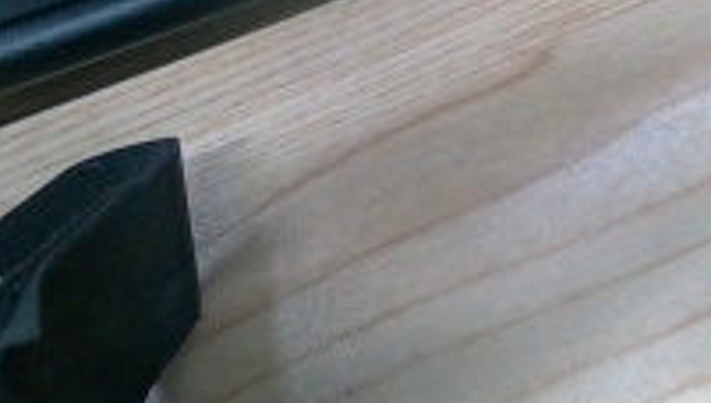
1. Which of the two, the spot at x=592, y=376 or the spot at x=196, y=76, is further from the camera?
I'd go with the spot at x=196, y=76.
2. Kindly provide the distance between the spot at x=192, y=358 and the spot at x=242, y=203. [inches]
Best guess: 1.0 in.
3. Looking at this photo, what's the depth of the spot at x=242, y=203 (inches)?
Around 5.4 in.
4. Depth reading at the spot at x=698, y=284 (inches)?
I'd say 4.8 in.
5. Which object, the spot at x=192, y=358 or the spot at x=33, y=249, has more distance to the camera?
The spot at x=192, y=358 is further away.
6. Would the spot at x=199, y=217 be more than 10 in from the camera in this shot?
No
